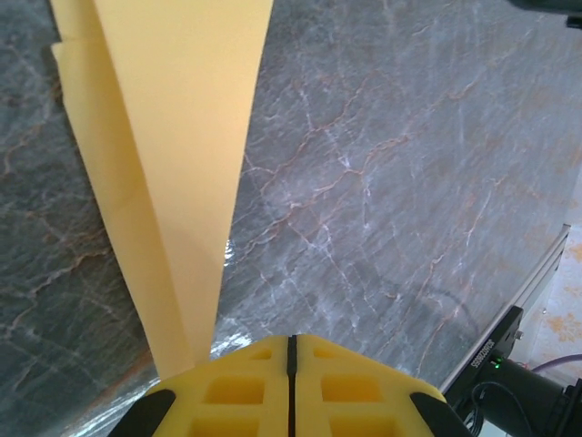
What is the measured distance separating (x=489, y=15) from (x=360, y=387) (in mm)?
171

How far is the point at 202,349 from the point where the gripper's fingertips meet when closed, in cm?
2.4

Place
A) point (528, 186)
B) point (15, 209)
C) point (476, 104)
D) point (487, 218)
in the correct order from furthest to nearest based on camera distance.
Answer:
1. point (528, 186)
2. point (487, 218)
3. point (476, 104)
4. point (15, 209)

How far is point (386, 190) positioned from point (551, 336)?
651 millimetres

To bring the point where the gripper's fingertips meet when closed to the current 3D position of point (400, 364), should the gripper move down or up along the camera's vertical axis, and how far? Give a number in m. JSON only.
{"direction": "down", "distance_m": 0.052}

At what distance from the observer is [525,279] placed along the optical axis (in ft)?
1.333

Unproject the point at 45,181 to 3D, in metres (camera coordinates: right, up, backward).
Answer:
(-0.043, 0.007, -0.063)

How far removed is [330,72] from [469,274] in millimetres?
209

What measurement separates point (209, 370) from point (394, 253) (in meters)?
0.114

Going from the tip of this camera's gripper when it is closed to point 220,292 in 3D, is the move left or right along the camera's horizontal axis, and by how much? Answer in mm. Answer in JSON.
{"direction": "left", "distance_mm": 19}

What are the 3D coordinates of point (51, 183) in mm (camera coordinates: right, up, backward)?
(-42, 6, -64)

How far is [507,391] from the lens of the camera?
322 mm

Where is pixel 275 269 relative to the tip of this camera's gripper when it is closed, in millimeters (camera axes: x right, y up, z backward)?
(-5, 19, -18)

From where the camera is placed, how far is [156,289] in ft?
0.271

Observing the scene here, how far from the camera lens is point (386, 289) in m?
0.169

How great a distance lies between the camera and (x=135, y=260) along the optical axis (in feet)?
0.255

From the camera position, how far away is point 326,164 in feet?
0.372

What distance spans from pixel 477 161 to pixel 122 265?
0.194 metres

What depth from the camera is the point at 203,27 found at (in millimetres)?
74

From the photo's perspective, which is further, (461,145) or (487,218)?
(487,218)

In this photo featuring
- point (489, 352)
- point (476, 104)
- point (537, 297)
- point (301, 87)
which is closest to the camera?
point (301, 87)

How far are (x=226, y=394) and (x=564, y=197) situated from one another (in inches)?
19.54

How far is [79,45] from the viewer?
6.0 cm

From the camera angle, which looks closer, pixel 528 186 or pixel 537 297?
pixel 528 186

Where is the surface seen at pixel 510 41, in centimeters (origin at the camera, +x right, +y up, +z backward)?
(11.6, 9.2, -18.3)

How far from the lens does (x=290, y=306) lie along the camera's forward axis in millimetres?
122
